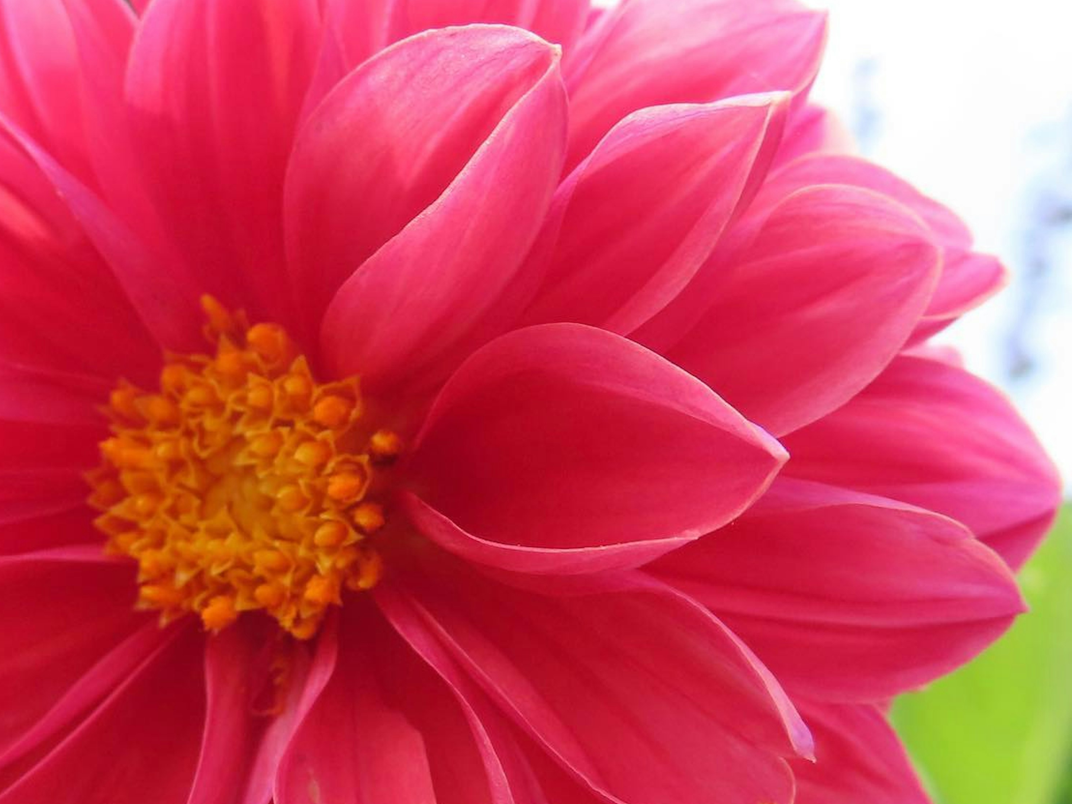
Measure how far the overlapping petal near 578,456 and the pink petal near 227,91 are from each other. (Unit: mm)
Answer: They're about 35 millimeters apart.
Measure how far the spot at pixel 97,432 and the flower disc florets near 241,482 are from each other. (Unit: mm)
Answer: They're about 12 millimeters apart.
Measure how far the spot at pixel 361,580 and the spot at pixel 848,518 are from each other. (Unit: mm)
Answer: They're about 36 millimeters apart.
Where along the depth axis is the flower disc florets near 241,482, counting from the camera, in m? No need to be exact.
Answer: It's about 0.14 meters away.
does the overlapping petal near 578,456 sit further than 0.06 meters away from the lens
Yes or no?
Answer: Yes.
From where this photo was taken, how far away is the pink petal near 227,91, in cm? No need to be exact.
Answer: Somewhere near 13 centimeters.
